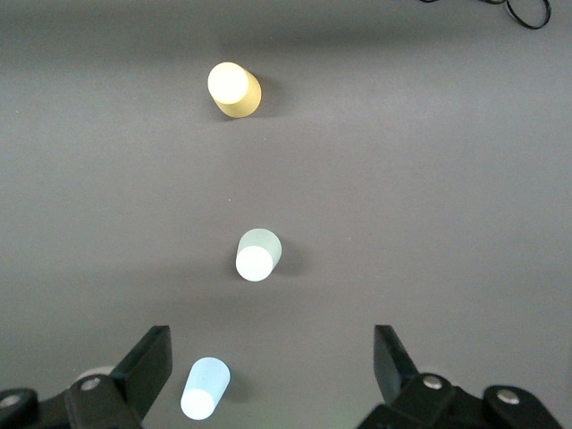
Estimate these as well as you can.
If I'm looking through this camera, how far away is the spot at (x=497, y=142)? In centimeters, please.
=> Maybe 56.6 cm.
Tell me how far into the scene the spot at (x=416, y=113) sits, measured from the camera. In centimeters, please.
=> 56.2 cm.
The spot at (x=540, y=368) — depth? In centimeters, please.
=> Maybe 63.1 cm.
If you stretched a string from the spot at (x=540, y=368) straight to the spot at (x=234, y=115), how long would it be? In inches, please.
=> I get 28.0 in.
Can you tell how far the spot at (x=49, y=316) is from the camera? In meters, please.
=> Close to 0.643 m.
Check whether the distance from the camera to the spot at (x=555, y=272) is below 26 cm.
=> no
